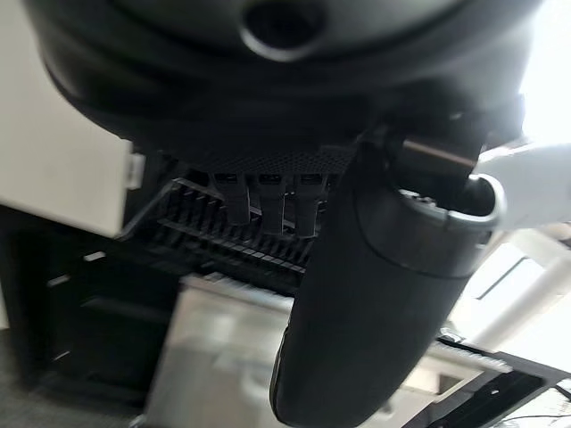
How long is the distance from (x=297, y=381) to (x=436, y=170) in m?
0.075

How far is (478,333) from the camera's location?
2.179 feet

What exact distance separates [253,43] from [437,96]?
0.035 m

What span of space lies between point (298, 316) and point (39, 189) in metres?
0.252

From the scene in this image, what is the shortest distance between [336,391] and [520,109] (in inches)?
3.44

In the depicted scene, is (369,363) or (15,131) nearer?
(369,363)

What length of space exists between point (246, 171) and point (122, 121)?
0.106ft

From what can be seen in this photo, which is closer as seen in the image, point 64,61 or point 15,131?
point 64,61

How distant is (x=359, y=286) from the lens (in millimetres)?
67

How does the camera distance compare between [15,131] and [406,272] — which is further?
[15,131]

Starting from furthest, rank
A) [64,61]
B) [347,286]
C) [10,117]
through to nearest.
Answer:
1. [10,117]
2. [347,286]
3. [64,61]

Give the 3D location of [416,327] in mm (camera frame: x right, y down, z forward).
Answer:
(29, 25, 68)

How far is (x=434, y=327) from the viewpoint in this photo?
0.221 ft

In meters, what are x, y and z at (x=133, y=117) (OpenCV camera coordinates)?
(-0.038, -0.025, 0.062)

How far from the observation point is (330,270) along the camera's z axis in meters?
0.071

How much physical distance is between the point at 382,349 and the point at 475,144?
0.180 ft

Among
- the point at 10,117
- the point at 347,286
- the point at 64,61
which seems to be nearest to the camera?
the point at 64,61

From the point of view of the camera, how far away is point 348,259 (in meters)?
0.066

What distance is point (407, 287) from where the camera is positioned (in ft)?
0.208

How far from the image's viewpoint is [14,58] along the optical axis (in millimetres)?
187

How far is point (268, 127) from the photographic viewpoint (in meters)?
0.059

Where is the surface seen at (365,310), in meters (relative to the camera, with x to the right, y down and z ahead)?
(0.017, 0.022, 0.069)

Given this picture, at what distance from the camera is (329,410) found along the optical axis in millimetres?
90
